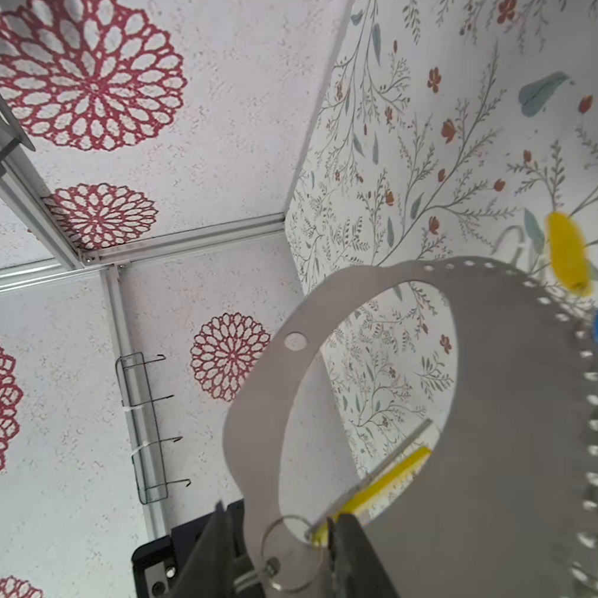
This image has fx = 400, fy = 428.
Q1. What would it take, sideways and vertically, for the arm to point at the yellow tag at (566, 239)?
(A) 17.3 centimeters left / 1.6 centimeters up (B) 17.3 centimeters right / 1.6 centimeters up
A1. (B) 17.3 centimeters right / 1.6 centimeters up

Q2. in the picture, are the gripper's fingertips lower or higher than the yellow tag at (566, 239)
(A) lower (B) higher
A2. (A) lower

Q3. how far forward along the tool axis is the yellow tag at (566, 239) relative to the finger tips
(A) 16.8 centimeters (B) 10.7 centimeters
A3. (A) 16.8 centimeters

